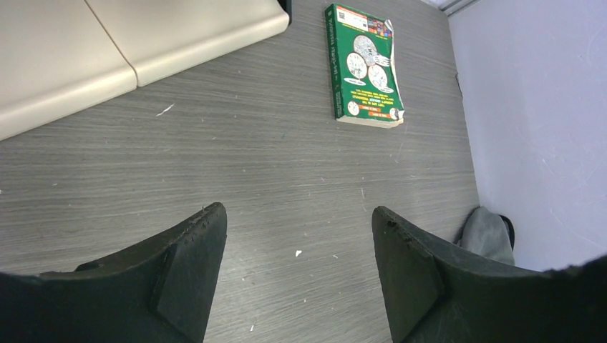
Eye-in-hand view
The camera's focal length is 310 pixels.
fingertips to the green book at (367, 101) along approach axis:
33 cm
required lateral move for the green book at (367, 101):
right
